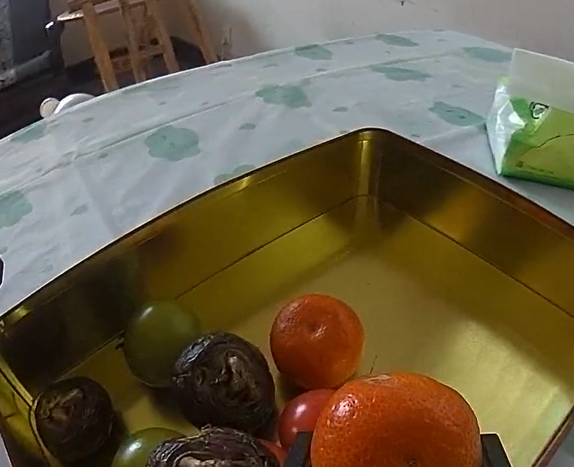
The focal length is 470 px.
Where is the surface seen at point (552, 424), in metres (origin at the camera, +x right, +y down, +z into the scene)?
(0.110, 0.078, 0.160)

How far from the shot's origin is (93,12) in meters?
1.182

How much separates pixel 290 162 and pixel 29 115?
204.9cm

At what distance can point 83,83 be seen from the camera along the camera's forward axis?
2240 millimetres

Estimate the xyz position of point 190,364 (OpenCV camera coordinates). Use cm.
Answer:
(-3.6, 4.5, 16.1)

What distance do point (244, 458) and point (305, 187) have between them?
16.8cm

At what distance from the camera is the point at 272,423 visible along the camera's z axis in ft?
0.545

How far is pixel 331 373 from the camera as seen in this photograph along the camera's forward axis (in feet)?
0.562

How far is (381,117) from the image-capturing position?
0.395 meters

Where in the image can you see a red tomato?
(304,414)

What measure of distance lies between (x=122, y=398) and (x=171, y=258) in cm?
6.8

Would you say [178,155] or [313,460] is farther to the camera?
[178,155]

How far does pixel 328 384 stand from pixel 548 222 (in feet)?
0.421

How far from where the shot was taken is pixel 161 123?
0.409 metres

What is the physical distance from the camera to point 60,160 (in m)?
0.376

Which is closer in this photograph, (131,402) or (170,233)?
(131,402)

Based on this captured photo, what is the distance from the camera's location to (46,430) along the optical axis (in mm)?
157

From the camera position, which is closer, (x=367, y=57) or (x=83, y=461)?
(x=83, y=461)

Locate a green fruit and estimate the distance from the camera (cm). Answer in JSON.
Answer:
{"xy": [162, 336], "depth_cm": 17.6}

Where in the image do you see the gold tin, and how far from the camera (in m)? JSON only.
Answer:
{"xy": [469, 205], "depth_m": 0.233}
